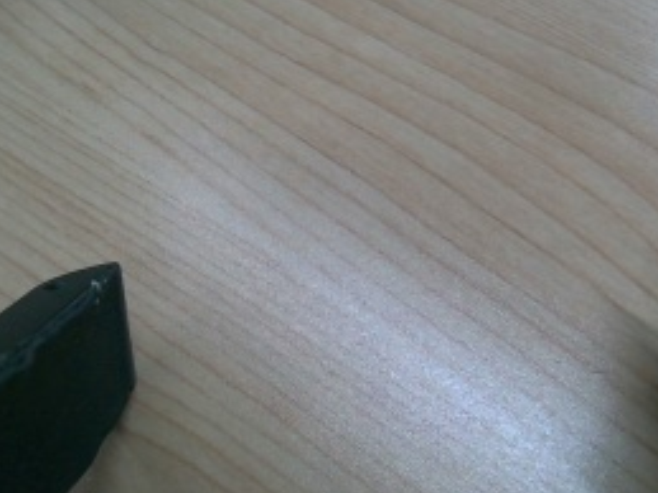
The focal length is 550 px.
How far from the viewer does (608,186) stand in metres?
0.113

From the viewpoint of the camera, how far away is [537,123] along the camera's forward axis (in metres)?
0.121

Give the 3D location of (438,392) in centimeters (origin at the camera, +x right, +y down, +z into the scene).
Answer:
(1.9, 2.5, 9.5)

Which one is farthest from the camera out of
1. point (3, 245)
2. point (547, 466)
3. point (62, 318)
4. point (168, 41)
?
point (168, 41)

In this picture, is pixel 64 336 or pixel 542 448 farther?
pixel 542 448

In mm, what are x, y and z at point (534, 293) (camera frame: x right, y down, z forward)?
(39, 9, 103)

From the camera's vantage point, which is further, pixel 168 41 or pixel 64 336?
pixel 168 41

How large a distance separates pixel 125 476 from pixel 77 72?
0.092 m

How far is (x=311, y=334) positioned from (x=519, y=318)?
3.8 centimetres

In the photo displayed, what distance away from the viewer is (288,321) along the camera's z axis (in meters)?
0.102

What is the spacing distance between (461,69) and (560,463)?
0.087 meters

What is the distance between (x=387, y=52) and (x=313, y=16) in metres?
0.022

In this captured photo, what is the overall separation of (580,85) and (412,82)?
3.9cm

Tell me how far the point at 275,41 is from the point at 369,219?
5.4 cm

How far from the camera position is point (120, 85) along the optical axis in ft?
0.427

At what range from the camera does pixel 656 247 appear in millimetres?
106

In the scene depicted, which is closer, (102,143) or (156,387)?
(156,387)

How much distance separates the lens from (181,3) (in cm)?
14.2

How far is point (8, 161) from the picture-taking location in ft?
0.398

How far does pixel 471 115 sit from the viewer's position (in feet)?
0.401

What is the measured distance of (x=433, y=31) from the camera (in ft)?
0.441

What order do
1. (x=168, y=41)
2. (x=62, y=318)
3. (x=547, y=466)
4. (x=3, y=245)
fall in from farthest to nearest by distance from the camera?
(x=168, y=41) > (x=3, y=245) > (x=547, y=466) > (x=62, y=318)

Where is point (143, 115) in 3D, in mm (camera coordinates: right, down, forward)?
(-41, -29, 126)
